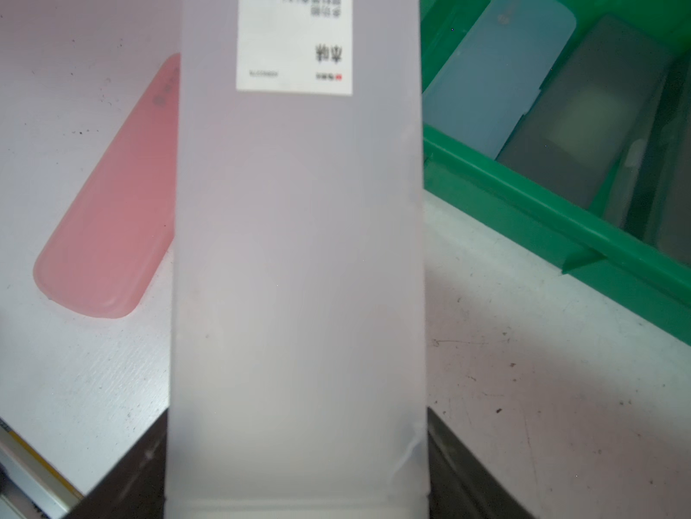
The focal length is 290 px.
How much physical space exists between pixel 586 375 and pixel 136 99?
41.4 centimetres

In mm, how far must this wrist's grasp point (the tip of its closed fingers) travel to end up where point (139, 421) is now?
159

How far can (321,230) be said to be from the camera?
0.247 feet

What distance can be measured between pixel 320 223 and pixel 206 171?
1.25 inches

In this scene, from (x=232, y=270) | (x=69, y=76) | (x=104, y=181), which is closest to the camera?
(x=232, y=270)

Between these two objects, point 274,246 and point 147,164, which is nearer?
point 274,246

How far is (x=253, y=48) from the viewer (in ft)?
0.24

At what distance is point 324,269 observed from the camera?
7.5 cm

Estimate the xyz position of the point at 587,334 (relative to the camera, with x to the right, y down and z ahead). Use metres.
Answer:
(0.179, 0.053, 0.244)

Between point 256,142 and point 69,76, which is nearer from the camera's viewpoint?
point 256,142

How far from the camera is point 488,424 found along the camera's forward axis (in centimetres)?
21.4

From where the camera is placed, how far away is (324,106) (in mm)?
77

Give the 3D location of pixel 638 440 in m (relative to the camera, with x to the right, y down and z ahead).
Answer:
(0.200, 0.117, 0.230)

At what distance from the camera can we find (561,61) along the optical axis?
294 millimetres

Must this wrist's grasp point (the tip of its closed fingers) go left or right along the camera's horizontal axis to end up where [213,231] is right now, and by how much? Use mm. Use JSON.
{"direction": "left", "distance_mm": 22}

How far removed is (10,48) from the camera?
22.7cm

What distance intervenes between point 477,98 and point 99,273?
0.33 m

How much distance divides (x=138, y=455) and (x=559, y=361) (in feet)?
0.88

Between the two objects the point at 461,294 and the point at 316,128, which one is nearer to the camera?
the point at 316,128

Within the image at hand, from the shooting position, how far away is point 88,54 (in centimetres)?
23.8

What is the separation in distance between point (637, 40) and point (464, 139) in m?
0.19

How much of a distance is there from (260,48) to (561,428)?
10.91 inches

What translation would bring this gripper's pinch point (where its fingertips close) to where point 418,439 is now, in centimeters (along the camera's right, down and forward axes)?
(2.9, -0.9, -2.0)

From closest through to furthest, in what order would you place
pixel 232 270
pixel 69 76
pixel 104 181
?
pixel 232 270 → pixel 104 181 → pixel 69 76

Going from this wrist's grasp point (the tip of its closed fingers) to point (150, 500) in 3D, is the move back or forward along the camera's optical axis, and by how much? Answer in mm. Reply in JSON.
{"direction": "back", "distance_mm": 30}

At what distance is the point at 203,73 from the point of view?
72mm

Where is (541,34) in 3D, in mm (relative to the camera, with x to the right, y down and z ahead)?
(175, -191, 291)
